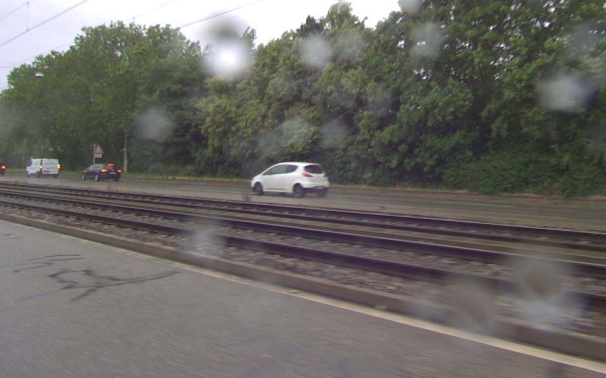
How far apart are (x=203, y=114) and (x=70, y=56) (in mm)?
30080

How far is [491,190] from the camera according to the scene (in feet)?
72.4

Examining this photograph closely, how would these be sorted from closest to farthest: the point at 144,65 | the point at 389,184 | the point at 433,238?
the point at 433,238
the point at 389,184
the point at 144,65

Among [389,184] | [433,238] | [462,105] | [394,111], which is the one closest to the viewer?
[433,238]

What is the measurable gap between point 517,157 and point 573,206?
3.15 metres

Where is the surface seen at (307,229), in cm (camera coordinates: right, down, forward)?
(10, 88, 1071)

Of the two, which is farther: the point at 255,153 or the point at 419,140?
the point at 255,153

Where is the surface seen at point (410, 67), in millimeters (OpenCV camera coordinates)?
(6217, -6877, 27049)

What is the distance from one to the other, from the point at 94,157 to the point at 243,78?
72.8 ft

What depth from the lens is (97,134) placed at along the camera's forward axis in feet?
181

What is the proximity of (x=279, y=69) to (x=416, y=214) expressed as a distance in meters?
22.9

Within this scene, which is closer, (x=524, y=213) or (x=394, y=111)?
(x=524, y=213)

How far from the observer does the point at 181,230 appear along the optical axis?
36.5ft

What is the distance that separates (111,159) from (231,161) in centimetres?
2790

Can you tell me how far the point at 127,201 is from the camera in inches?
769

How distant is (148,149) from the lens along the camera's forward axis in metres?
50.1

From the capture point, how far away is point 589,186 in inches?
762

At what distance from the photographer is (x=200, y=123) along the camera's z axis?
136 feet

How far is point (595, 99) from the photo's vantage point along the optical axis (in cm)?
1992

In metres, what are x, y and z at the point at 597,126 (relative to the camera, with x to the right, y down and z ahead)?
(11.94, -2.46, 18.93)

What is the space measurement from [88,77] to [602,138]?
56.2 m

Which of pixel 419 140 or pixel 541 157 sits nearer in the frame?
pixel 541 157

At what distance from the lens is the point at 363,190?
2844 cm
